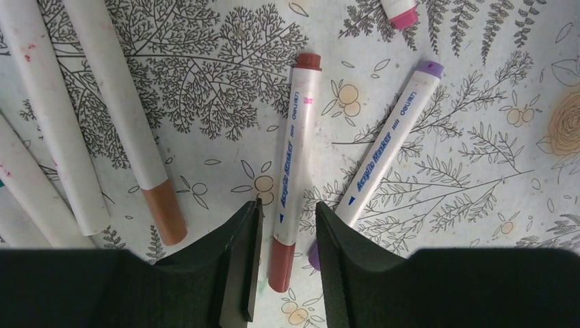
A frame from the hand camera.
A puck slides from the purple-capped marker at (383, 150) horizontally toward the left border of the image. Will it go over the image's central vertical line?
Yes
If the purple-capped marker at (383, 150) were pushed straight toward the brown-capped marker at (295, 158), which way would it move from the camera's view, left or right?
Left
